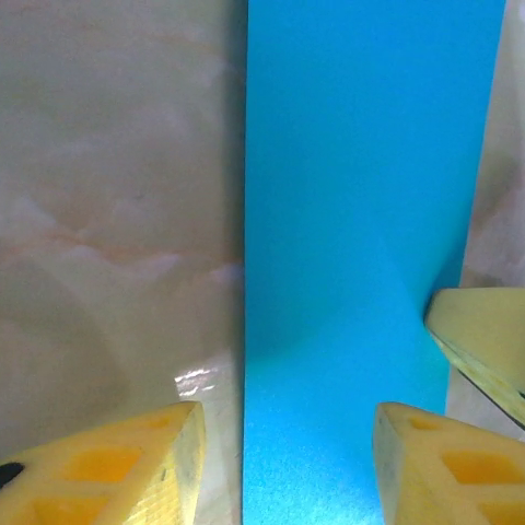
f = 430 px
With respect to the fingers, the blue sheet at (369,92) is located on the right.
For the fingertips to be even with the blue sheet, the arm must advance 5.2 centimetres.
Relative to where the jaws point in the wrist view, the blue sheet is 5.7 centimetres up.
